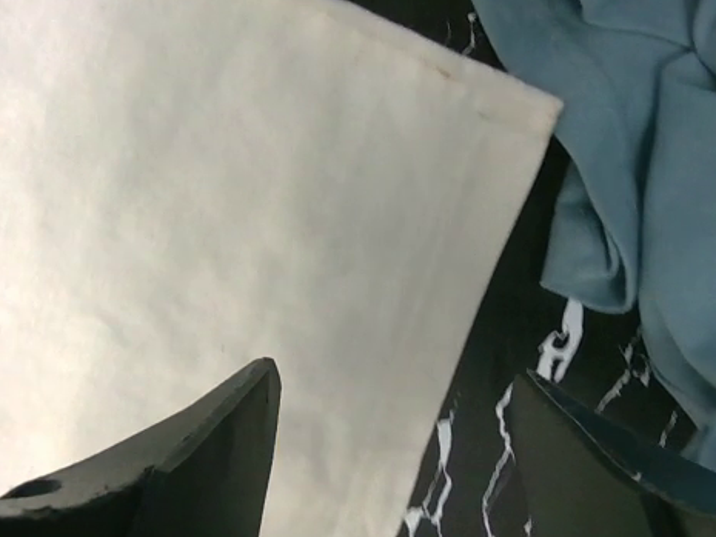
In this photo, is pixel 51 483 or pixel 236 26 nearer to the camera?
pixel 51 483

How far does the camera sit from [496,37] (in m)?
0.175

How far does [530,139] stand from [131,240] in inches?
4.58

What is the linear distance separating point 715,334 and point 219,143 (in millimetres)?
150

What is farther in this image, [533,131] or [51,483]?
[533,131]

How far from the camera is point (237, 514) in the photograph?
113 mm

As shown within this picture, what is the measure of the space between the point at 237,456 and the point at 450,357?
3.87 inches

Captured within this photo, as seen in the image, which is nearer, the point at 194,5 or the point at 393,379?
the point at 194,5

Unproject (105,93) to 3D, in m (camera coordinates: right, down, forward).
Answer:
(-0.063, -0.043, 0.156)

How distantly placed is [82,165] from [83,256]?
23 millimetres

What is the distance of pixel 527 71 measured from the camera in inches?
6.90

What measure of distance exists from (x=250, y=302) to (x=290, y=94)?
0.059 m

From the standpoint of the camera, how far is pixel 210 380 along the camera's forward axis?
0.178m

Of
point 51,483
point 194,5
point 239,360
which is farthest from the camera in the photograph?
point 239,360

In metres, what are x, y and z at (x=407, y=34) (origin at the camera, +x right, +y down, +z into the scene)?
(0.014, -0.065, 0.171)

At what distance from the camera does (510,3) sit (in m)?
0.172

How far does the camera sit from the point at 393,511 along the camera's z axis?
0.667 ft

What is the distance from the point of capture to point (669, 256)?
0.174 m

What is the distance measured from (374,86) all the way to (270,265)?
5.8cm

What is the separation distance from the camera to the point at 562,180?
0.626ft

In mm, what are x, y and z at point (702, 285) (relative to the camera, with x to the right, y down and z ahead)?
(101, 5, 169)

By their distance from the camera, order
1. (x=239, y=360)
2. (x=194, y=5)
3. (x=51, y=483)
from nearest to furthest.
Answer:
(x=51, y=483) → (x=194, y=5) → (x=239, y=360)

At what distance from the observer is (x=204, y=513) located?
0.095m
